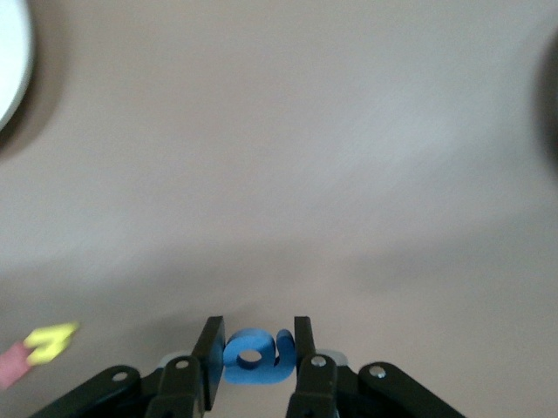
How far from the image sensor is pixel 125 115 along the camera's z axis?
273 millimetres

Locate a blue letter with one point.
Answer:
[252, 357]

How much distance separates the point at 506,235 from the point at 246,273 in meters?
0.210

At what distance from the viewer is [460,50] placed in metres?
0.268

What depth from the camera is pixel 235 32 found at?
271 mm

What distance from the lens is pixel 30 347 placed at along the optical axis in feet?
0.891

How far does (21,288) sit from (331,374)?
0.928 ft

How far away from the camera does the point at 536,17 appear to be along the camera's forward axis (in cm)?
26.6

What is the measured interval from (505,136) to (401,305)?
158 mm

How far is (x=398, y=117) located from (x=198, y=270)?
20.2cm

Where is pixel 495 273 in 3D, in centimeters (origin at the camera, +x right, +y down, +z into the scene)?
(17.2, 5.1, 26.7)

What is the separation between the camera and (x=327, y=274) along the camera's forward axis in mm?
270

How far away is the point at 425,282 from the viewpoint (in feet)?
0.880

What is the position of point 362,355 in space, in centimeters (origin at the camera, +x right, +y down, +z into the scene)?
(6.5, 11.7, 26.9)

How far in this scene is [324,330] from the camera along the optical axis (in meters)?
0.270
